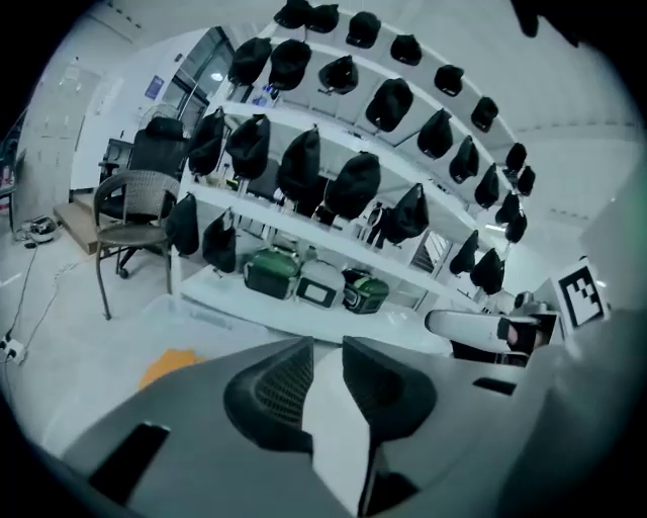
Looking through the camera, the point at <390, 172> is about 553 millimetres away.
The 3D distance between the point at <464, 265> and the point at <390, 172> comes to 592 millimetres.
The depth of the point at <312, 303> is 935 millimetres.
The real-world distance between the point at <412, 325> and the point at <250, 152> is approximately 1545 millimetres.
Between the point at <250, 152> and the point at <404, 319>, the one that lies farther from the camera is the point at <404, 319>.
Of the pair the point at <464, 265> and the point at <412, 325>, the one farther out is the point at <412, 325>.
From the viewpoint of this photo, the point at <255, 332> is 508 millimetres away.
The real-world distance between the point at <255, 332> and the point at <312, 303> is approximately 463 millimetres.
